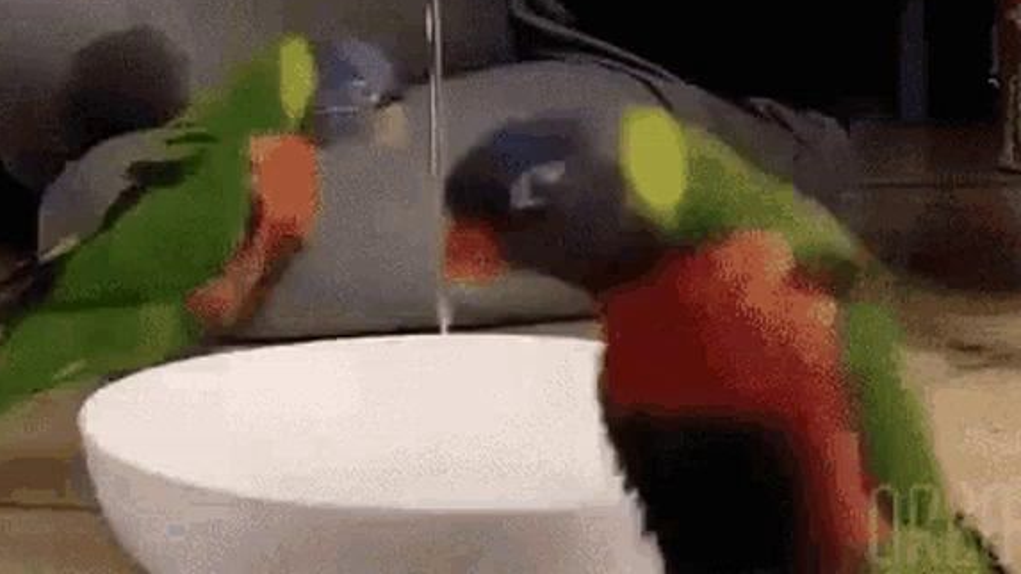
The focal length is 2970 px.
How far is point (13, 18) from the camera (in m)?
1.192
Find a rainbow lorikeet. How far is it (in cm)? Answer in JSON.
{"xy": [720, 344], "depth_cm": 97.4}
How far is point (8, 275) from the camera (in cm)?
117.8
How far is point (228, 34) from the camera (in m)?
1.168
